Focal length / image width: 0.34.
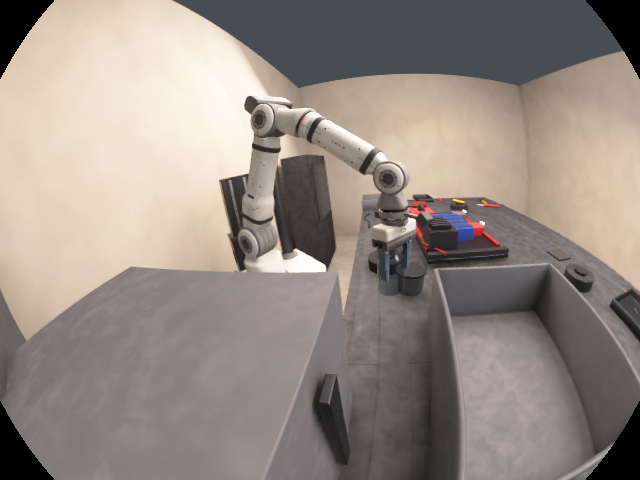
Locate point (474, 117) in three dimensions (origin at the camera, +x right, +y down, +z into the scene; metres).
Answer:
(2.448, -1.941, 2.408)

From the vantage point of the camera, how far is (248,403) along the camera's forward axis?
101 millimetres

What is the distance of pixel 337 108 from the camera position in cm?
290.4

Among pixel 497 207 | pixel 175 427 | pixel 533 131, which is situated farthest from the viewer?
pixel 533 131

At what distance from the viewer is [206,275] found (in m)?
0.288

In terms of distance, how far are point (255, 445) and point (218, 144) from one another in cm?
153.8

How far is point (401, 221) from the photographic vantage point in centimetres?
43.7

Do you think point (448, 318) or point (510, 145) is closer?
point (448, 318)

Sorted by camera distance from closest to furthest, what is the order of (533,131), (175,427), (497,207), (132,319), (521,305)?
1. (175,427)
2. (132,319)
3. (521,305)
4. (497,207)
5. (533,131)

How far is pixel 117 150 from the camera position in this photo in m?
0.564

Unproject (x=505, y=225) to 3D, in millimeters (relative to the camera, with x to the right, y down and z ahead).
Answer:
(1333, -104, 1145)

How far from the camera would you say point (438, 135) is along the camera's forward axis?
2694mm

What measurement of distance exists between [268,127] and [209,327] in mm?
498

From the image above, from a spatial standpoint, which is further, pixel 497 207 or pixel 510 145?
pixel 510 145

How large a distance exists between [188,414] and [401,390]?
46.0 centimetres

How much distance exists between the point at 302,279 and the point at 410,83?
141.78 inches

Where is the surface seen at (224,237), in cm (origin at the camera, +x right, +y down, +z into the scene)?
(-62.8, -1.6, 132.4)

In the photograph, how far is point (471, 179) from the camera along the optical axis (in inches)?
109.75

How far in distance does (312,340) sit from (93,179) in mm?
970

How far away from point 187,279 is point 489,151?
4002 millimetres

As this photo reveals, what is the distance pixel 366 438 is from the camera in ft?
0.946

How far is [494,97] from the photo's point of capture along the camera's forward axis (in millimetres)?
2149

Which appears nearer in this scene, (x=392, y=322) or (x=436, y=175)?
(x=392, y=322)
